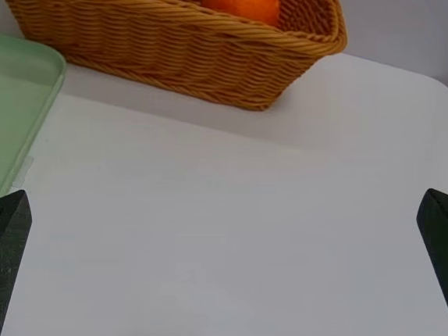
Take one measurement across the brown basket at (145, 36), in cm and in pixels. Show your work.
Actual size ≈ 26.7 cm
Edge pixels: (20, 26), (344, 26)
Size in pixels = 344 − 20 = 324 px
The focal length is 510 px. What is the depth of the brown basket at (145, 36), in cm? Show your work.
Depth = focal length × actual size ÷ size in pixels = 510 × 26.7 ÷ 324 = 42.0 cm
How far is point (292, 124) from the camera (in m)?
0.46
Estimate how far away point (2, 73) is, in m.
0.41
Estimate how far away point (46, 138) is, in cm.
37.4
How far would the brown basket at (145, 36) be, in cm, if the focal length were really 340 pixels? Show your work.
Depth = focal length × actual size ÷ size in pixels = 340 × 26.7 ÷ 324 = 28.0 cm
